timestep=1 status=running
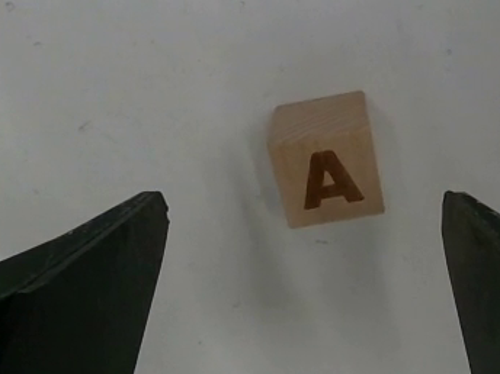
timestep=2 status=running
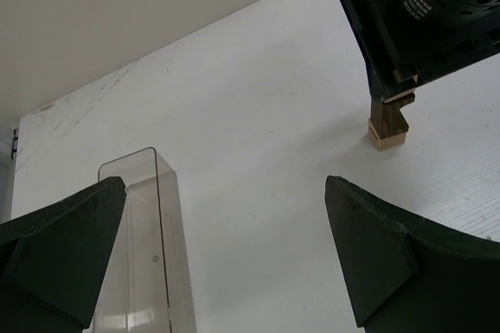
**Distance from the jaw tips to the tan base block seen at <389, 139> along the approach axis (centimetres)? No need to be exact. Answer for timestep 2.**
About 15 centimetres.

